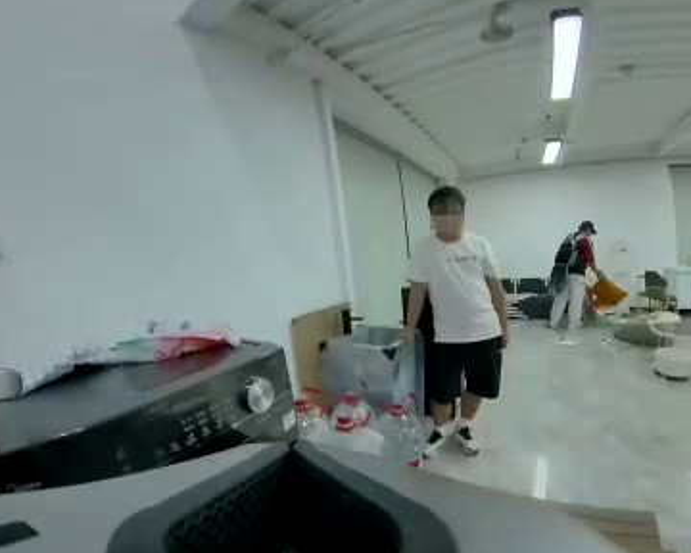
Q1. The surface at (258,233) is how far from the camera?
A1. 147 cm.

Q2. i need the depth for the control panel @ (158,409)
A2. 32 cm.

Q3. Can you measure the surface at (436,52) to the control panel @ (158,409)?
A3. 287 cm.

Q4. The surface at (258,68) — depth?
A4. 153 cm.

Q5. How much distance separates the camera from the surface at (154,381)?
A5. 39 cm.

